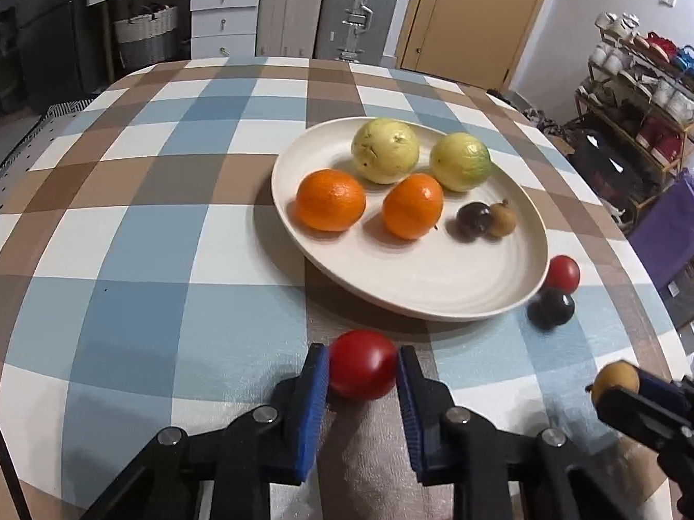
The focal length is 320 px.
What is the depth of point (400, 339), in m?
0.165
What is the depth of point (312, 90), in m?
0.342
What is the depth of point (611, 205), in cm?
72.6
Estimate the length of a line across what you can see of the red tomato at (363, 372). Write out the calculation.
Real span ~ 3.1 cm
Opposite edges: (363, 329), (363, 401)
Span in the image = 401 - 329 = 72 px
